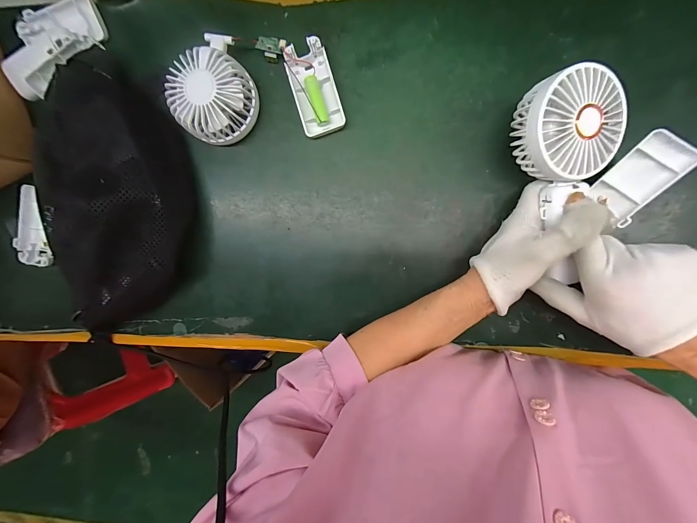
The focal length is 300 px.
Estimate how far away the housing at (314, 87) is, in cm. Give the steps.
Edges: (306, 37), (335, 131)
Real size: about 10.5 cm
Apparent size = sqrt((335 - 306)^2 + (131 - 37)^2) = 98 px
Distance = focal length * real size / apparent size = 300 * 10.5 / 98 = 32.1 cm
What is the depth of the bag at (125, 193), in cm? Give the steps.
Edges: (82, 54), (148, 312)
Real size: about 28.6 cm
Apparent size = sqrt((148 - 82)^2 + (312 - 54)^2) = 266 px
Distance = focal length * real size / apparent size = 300 * 28.6 / 266 = 32.3 cm
